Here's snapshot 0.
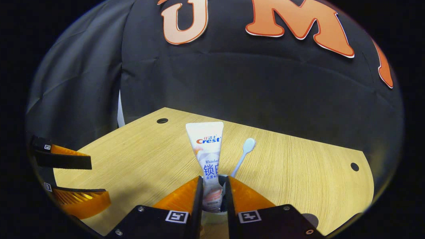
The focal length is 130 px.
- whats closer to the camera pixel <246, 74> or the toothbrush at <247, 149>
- the toothbrush at <247, 149>
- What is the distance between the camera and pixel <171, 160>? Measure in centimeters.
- 32.0 cm
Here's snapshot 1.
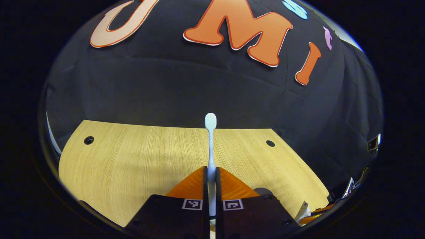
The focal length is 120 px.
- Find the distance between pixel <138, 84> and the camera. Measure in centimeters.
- 30.9 cm
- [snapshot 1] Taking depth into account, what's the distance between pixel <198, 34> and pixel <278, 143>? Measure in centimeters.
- 69.2 cm
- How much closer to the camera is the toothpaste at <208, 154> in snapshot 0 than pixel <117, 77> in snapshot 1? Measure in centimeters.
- 12.7 cm
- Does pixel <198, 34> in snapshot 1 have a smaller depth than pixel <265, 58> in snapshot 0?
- yes
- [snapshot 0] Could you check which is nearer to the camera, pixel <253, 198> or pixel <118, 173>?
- pixel <253, 198>
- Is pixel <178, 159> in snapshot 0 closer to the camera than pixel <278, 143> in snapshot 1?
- yes
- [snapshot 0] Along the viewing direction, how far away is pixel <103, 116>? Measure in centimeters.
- 61.3 cm
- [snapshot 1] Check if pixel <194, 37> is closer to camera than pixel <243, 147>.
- yes
